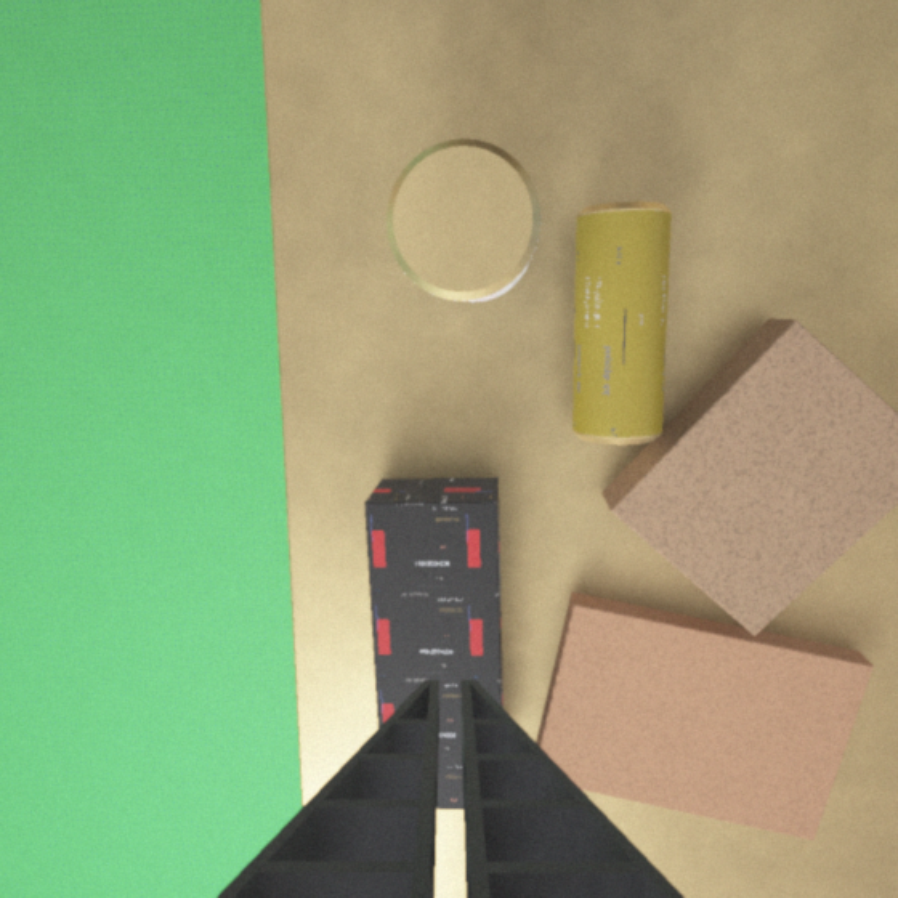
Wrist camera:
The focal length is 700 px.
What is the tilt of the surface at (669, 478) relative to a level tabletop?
approximately 0°
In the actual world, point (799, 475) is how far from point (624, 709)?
approximately 191 mm
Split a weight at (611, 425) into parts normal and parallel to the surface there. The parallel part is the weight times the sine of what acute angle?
approximately 15°
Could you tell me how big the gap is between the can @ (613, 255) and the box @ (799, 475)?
approximately 7 mm
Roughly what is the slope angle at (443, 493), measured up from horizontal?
approximately 90°
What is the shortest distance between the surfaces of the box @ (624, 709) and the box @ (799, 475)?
approximately 12 mm
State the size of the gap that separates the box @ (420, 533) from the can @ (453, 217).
approximately 115 mm
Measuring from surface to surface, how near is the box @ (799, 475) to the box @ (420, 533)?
approximately 67 mm
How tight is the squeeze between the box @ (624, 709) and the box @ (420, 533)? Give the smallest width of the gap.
approximately 20 mm
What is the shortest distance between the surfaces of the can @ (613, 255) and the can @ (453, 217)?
approximately 23 mm
